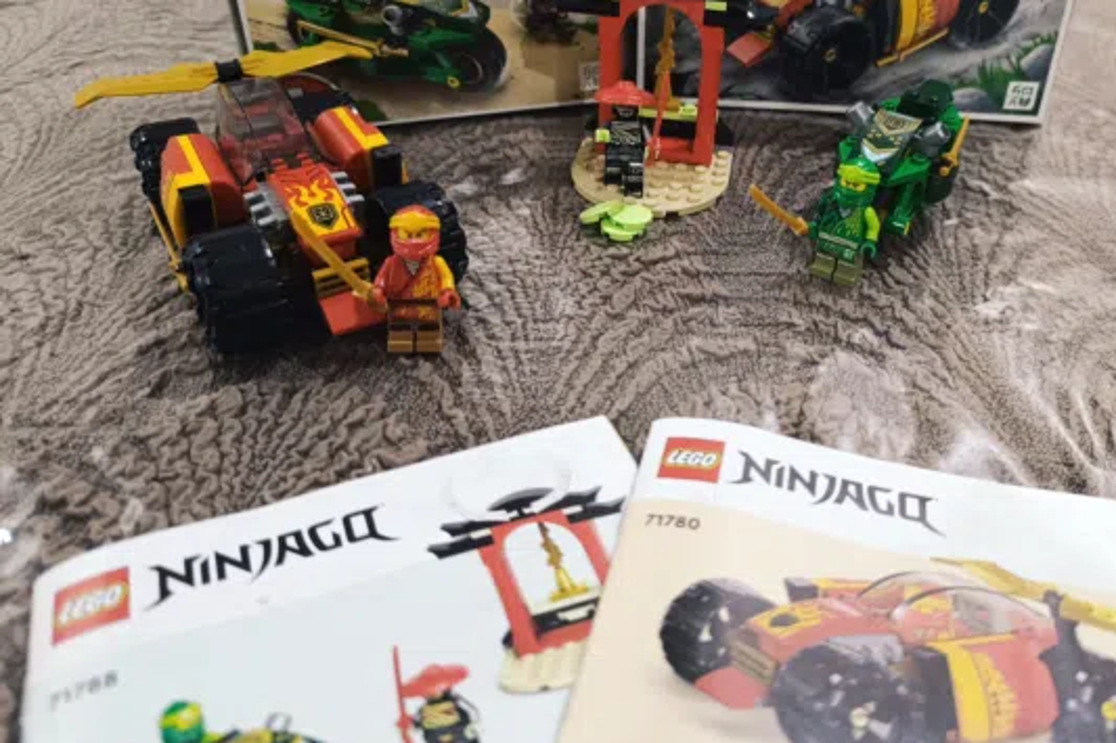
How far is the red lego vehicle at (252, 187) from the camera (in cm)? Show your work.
Edge pixels: (76, 94), (441, 346)
Real size ≈ 14.2 cm
Size in the image = √((441 − 76)² + (346 − 94)²) = 444 px
Focal length ≈ 930 px
Depth = focal length × real size ÷ size in the image = 930 × 14.2 ÷ 444 = 29.7 cm
